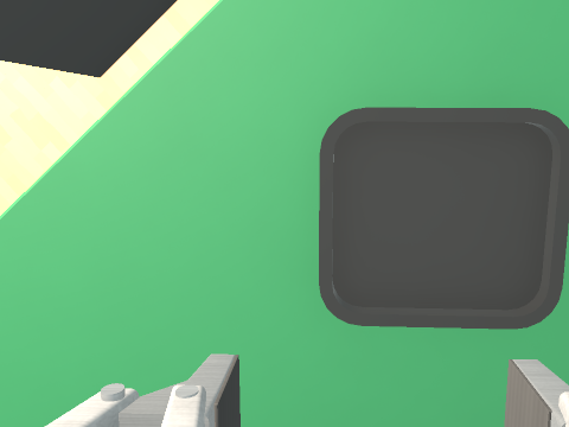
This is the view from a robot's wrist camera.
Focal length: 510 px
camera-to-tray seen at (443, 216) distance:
26.5 centimetres
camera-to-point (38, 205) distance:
29.2 centimetres
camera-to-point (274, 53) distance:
26.3 centimetres
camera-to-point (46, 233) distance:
29.5 centimetres
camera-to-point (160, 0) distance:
108.8 centimetres
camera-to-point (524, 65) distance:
25.0 centimetres
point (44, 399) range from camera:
31.5 centimetres
